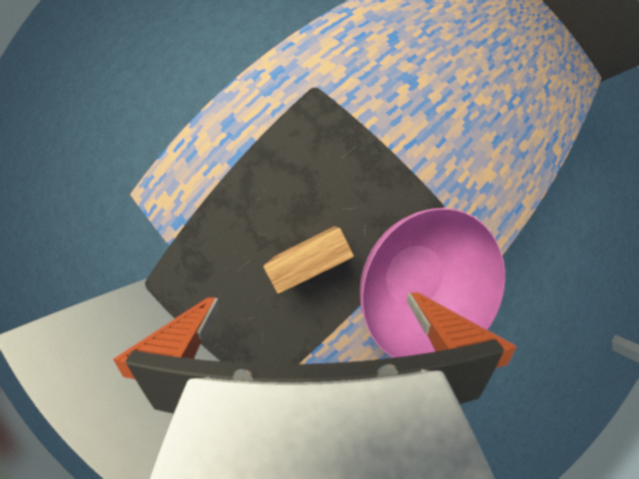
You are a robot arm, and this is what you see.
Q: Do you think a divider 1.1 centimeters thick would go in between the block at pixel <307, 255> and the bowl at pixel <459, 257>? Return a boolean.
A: true
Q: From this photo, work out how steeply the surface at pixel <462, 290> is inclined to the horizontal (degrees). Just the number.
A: 48
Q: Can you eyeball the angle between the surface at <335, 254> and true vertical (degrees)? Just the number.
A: 90
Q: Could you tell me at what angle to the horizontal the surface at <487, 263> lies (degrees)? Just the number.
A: 74
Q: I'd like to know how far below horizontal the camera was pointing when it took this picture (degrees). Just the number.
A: 86
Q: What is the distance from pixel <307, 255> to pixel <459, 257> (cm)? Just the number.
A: 23.3
